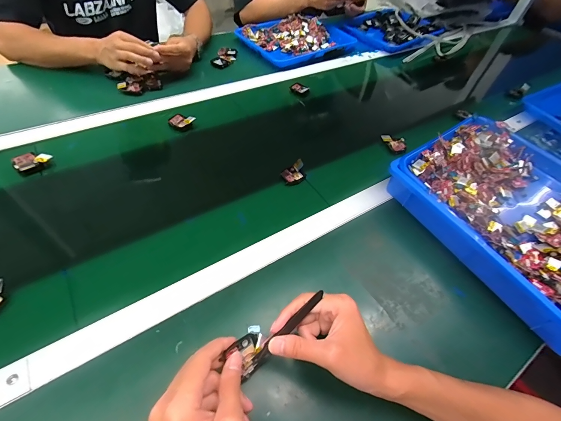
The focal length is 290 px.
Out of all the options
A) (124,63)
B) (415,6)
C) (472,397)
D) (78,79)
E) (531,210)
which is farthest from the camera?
(415,6)

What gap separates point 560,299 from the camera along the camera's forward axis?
39.2 cm

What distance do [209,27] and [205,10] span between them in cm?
6.0

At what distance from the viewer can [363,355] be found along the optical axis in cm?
29.3

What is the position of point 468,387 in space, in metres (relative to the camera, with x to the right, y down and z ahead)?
(0.203, 0.191, 0.311)

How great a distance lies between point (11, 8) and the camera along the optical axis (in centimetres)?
67.6

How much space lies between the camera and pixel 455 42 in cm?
104.4

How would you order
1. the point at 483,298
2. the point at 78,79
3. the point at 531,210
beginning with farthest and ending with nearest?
1. the point at 78,79
2. the point at 531,210
3. the point at 483,298

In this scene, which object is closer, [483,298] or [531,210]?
[483,298]

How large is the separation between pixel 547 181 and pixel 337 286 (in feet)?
1.448

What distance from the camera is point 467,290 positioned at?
1.478ft

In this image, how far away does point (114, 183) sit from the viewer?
3.126ft

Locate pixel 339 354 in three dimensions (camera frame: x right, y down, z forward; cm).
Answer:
(5.9, 14.3, 28.7)

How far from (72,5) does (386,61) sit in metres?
0.928

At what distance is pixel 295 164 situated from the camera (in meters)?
0.546

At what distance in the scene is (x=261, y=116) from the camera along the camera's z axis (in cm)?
74.6

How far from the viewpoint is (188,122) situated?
603 millimetres

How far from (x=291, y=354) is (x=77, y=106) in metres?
0.814

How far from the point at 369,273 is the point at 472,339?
0.161 metres

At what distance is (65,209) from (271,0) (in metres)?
0.910

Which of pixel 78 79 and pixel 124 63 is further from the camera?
pixel 78 79

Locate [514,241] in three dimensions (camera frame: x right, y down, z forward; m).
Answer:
(0.369, 0.048, 0.454)

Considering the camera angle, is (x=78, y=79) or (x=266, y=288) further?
(x=78, y=79)
